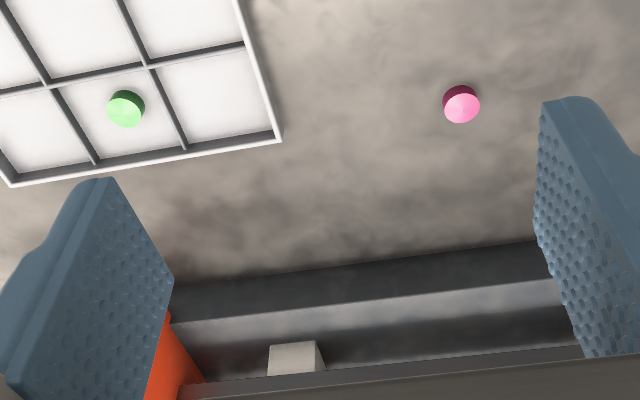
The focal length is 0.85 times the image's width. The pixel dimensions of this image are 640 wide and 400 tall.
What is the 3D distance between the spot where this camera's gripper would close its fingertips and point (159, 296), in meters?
0.050

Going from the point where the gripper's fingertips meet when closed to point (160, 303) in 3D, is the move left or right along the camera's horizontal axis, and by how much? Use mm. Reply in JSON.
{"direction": "left", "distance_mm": 43}

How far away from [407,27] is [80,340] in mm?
331

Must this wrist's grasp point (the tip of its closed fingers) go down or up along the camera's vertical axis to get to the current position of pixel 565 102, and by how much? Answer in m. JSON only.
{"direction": "up", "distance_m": 0.020}

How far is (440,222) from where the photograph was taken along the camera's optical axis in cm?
50.7

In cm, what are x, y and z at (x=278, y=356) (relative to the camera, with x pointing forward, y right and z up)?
(54.6, -4.1, -15.6)

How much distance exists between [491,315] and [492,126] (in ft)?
0.626

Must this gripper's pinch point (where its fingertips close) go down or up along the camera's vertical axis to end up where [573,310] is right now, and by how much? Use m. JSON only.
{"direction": "down", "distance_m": 0.022}

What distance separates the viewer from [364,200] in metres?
0.490

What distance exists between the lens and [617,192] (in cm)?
8.9

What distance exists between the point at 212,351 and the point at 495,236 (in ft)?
1.012

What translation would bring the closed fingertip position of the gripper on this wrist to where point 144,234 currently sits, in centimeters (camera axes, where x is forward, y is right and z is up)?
(0.4, -4.6, -0.8)

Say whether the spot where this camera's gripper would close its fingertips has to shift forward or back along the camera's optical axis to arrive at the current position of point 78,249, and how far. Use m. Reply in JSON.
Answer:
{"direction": "back", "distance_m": 0.023}

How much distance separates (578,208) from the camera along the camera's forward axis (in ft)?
0.325

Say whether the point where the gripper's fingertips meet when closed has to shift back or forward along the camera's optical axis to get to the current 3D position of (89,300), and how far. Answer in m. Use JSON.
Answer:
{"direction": "back", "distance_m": 0.022}

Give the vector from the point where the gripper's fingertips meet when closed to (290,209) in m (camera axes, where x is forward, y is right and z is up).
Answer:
(0.368, -0.030, -0.008)

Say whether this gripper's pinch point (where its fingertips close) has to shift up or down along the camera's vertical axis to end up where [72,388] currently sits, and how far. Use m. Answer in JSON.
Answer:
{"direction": "down", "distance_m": 0.034}

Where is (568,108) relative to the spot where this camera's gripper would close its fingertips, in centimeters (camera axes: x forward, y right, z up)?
(-2.4, 4.6, 1.8)

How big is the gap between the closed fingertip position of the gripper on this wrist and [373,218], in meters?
0.377

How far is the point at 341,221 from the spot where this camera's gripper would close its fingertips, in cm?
37.8
